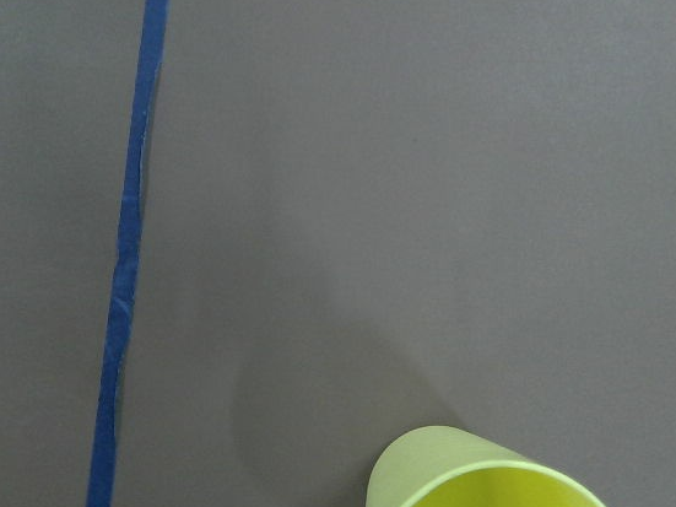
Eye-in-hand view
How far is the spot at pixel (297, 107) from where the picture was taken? About 9.4 inches
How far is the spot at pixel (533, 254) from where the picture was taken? About 9.5 inches
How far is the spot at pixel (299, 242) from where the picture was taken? About 9.3 inches
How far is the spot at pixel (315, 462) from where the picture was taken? About 9.1 inches
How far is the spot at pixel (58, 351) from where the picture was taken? About 9.0 inches
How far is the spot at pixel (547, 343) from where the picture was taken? About 9.4 inches
